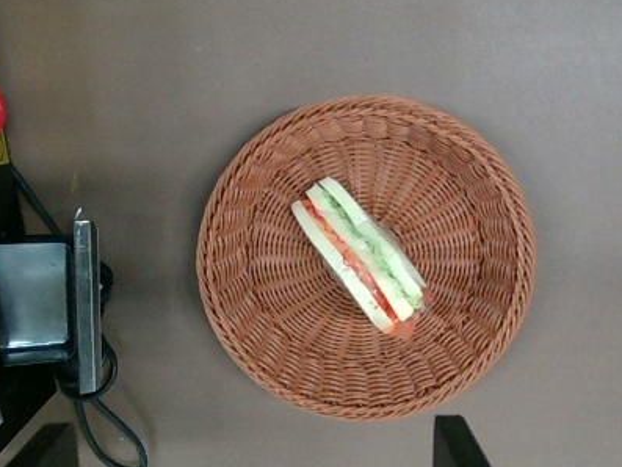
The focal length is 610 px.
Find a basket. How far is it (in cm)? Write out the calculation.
Position in the image: (422, 173)
Edges: (198, 257), (535, 257)
Span in pixels = 535 − 198 = 337 px
Physical span ≈ 29.2 cm
Depth = focal length × physical span / span in pixels = 610 × 29.2 / 337 = 52.9 cm
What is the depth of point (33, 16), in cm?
53.8
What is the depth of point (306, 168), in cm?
55.1
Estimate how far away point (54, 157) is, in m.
0.565
